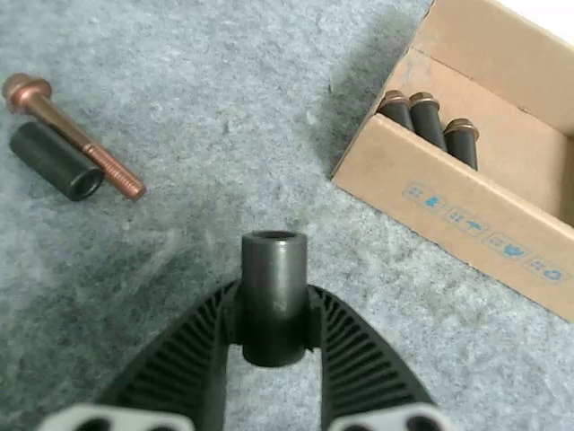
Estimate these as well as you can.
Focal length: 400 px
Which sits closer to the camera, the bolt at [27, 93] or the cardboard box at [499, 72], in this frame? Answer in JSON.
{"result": "bolt"}
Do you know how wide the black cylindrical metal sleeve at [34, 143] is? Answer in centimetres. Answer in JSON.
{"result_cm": 1.7}
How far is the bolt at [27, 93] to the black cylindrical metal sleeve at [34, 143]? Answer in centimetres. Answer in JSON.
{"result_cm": 2.9}
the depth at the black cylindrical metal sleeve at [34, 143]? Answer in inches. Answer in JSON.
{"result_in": 6.4}
